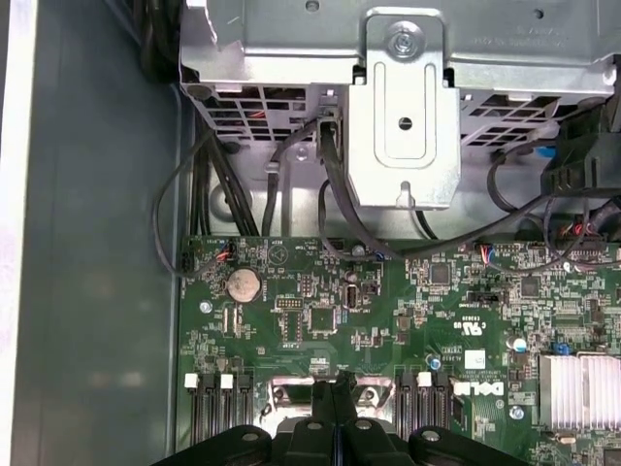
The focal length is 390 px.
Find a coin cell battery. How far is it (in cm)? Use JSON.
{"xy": [244, 283], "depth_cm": 23.5}
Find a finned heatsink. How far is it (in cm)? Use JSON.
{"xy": [577, 389], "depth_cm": 23.5}
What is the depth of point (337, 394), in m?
0.137
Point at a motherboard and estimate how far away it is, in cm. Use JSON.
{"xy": [408, 311], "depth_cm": 24.3}
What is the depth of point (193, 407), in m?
0.233
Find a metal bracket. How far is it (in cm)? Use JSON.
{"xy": [403, 108], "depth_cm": 16.5}
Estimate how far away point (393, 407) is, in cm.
23.8
